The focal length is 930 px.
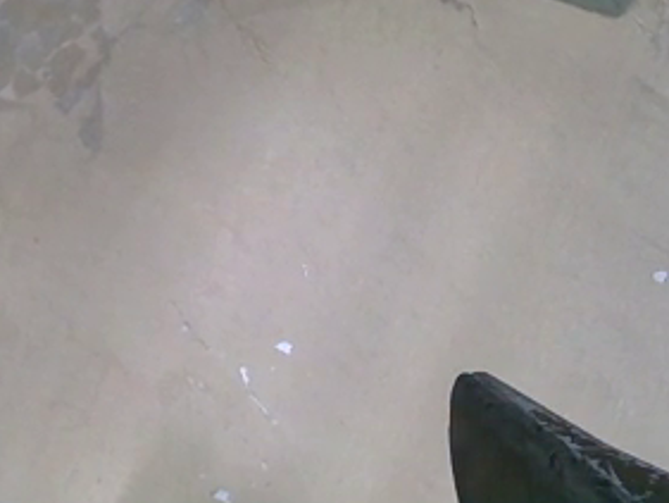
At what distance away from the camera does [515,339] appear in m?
0.41

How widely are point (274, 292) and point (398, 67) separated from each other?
0.12 metres

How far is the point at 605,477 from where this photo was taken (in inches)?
4.08

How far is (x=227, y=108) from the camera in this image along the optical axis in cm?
45.9

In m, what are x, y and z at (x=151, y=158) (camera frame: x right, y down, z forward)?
(-0.092, -0.046, 0.456)

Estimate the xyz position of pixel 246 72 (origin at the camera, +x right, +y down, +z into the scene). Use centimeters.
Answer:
(-4.5, -9.0, 46.4)

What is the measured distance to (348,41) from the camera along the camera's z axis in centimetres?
46.2

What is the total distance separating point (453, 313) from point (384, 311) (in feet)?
0.10

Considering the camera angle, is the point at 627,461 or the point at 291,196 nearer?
the point at 627,461

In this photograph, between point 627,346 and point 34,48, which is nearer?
point 627,346

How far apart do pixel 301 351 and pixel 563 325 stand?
11.4cm

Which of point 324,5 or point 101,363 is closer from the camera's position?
point 101,363

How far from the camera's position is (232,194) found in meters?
0.45

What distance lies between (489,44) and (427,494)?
21.2 cm

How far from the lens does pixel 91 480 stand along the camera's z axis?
416mm

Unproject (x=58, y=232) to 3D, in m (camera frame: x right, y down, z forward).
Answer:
(-0.138, -0.009, 0.451)

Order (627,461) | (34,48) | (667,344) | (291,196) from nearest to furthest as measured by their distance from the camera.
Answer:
(627,461)
(667,344)
(291,196)
(34,48)

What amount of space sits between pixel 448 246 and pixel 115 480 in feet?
0.61

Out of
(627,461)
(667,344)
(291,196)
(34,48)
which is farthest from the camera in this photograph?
(34,48)

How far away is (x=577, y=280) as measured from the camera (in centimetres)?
41.9

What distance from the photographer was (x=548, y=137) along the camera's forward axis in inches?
17.25

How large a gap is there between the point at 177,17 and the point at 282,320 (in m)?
0.17

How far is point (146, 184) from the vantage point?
45.3cm
